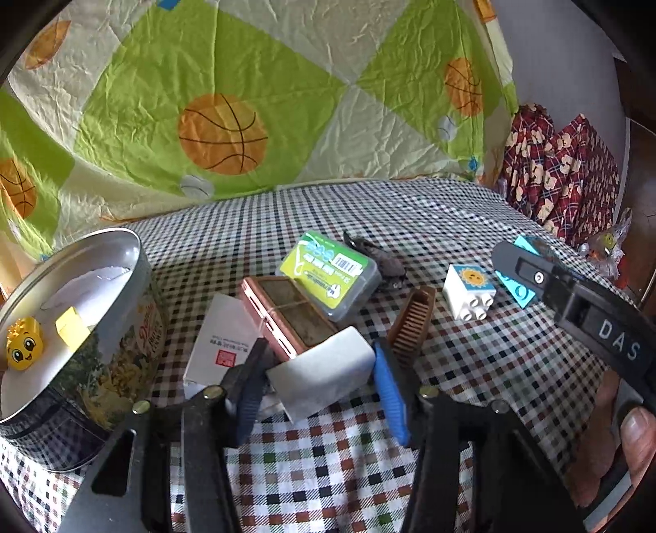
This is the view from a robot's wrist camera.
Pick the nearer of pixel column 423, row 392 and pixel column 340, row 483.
Looks like pixel column 423, row 392.
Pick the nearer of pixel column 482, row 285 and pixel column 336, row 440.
Looks like pixel column 336, row 440.
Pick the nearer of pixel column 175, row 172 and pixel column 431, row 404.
Looks like pixel column 431, row 404.
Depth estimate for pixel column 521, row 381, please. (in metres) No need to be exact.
Depth: 0.13 meters.
